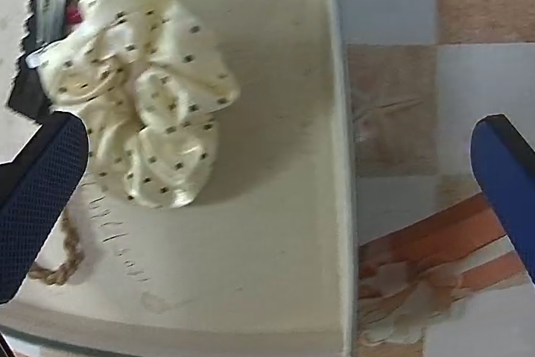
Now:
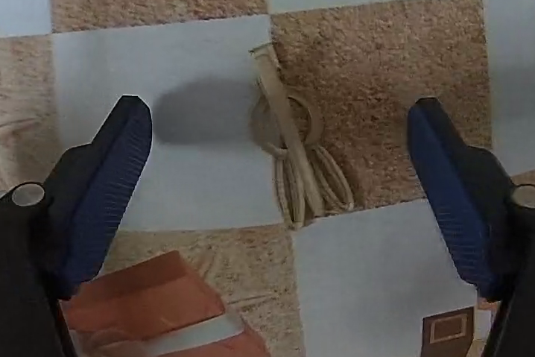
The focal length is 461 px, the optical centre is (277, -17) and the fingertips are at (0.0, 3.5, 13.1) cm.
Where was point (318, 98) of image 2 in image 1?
out of view
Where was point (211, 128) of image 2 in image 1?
[524, 104]
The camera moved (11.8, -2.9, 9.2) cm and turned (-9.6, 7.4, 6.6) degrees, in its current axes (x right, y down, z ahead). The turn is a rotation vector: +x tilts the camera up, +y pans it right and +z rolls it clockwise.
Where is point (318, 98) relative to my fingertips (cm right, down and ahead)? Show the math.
Match in image 1: out of view, so can't triangulate
Depth: about 12.8 cm
Right of the camera = (x - centre x) * depth / focal length = (318 - 277) * 12.8 / 461 = 1.1 cm
Down from the camera = (y - centre y) * depth / focal length = (98 - (-17)) * 12.8 / 461 = 3.2 cm
From the fingertips = (right, down, depth) - fingertips = (1.1, 3.2, 12.8) - (0.0, 3.5, 13.1) = (1.1, -0.3, -0.3) cm
Is that point where the fingertips would close? yes
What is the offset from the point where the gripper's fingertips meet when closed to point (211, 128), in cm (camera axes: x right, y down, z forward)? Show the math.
Match in image 1: (524, 104)
Lens distortion: too large to triangulate
Depth: about 12.6 cm
Right of the camera: about -1.9 cm
Down from the camera: about 4.1 cm
From the fingertips = (right, down, depth) - fingertips = (-1.9, 4.1, 12.6) - (0.0, 3.5, 13.1) = (-1.9, 0.6, -0.5) cm
Is that point where the fingertips would close? yes
